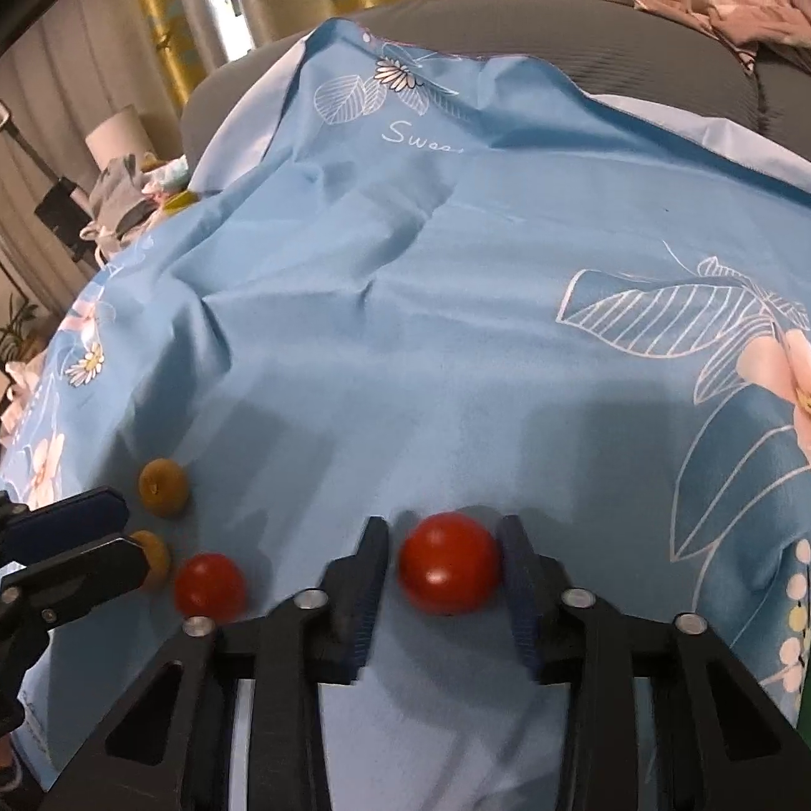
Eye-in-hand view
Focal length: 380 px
which way does the red tomato seen at (450, 559) need to move to get to the orange seen at (162, 483)? left or right? left
Is the red tomato seen at (450, 559) too broad to fit between fingers with a 0.07 m opening? Reply YES or NO. NO
